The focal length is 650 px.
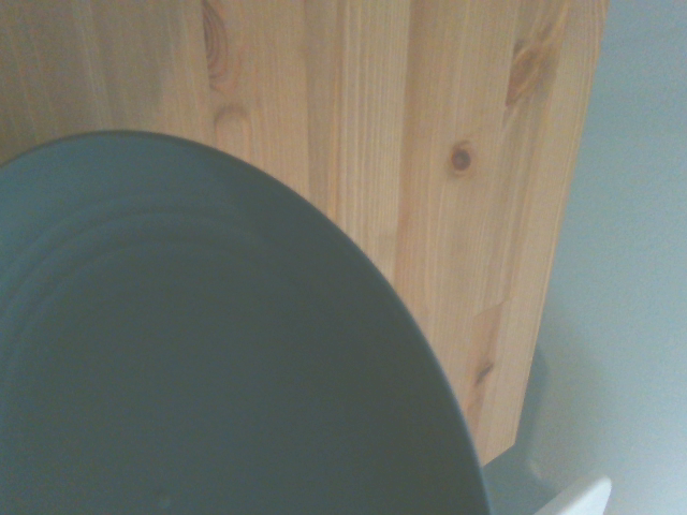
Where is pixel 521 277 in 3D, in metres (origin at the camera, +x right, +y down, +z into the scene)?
(0.123, 0.014, 0.453)

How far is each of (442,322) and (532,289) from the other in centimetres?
9.5

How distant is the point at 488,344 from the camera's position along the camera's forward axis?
0.462 metres

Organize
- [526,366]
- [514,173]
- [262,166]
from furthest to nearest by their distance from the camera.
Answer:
[526,366] > [514,173] > [262,166]

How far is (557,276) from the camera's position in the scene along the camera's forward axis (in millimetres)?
796

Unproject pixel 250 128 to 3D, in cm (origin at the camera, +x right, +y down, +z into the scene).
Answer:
(-3.8, -5.3, 26.5)

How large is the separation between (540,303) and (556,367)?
380mm

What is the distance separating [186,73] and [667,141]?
558 mm

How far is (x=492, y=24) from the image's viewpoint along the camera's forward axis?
33.2cm

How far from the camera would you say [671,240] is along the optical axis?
66.8 centimetres

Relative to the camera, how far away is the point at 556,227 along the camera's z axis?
1.493 ft

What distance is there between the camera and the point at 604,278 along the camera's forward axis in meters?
0.741

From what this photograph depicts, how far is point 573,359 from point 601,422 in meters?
0.079

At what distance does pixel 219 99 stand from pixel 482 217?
0.197m

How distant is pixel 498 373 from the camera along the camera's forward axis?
1.602 feet

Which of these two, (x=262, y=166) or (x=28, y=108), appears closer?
(x=28, y=108)

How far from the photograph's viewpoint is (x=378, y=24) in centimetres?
28.5

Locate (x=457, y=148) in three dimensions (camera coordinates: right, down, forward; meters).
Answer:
(0.062, -0.059, 0.354)

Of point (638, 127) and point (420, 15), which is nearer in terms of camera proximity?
point (420, 15)

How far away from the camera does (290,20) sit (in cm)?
25.8

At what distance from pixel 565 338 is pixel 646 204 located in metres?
0.205

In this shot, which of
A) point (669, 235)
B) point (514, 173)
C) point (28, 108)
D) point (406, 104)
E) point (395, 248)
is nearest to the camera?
point (28, 108)

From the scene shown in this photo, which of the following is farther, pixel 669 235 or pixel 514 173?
pixel 669 235
